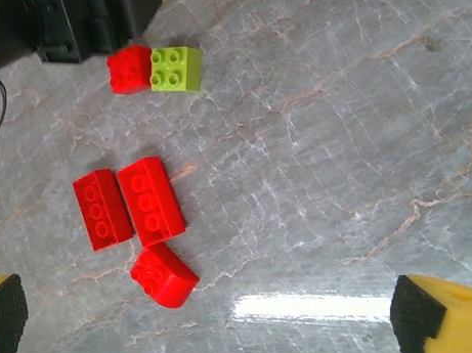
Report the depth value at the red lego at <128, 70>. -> ~0.314 m.
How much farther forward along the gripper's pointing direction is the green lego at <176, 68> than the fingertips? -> ~0.217 m.
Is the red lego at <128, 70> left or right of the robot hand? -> Left.
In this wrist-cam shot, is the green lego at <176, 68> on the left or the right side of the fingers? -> Left.
